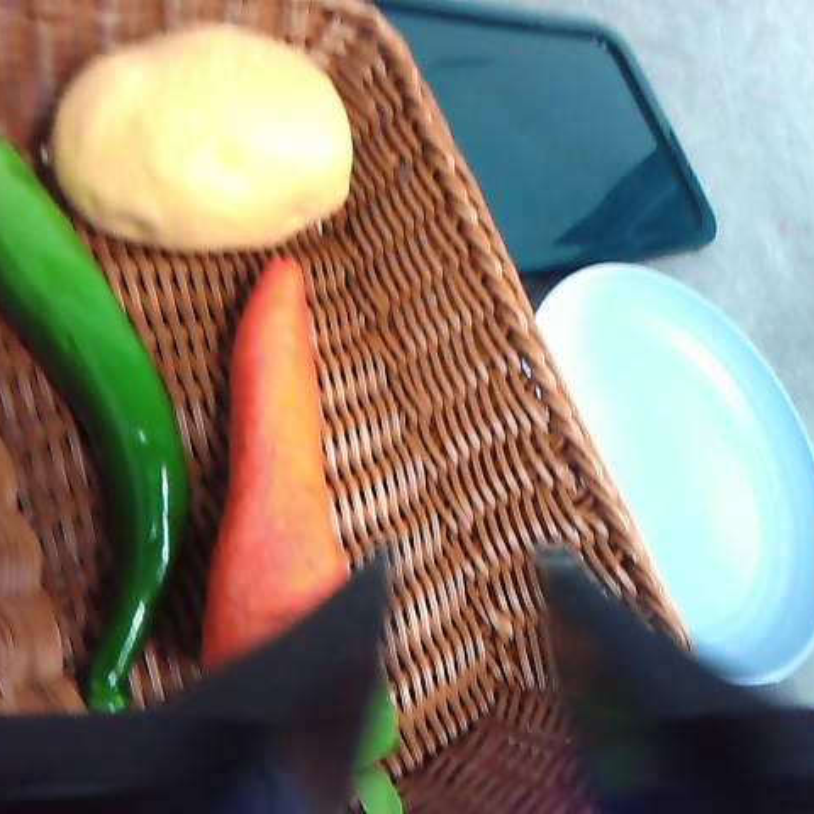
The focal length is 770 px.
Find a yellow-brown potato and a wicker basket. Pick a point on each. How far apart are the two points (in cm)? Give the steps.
Yellow-brown potato: at (200, 139), depth ≈ 22.2 cm
Wicker basket: at (463, 462), depth ≈ 28.4 cm
Difference in the image plane ≈ 12.3 cm
Depth difference = 28.4 − 22.2 = 6.2 cm
Straight-line distance = √(difference in the image plane² + depth difference²) = √(12.3² + 6.2²) = 13.8 cm
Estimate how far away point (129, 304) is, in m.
0.252
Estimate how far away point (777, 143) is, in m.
0.610
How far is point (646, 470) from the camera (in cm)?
37.2
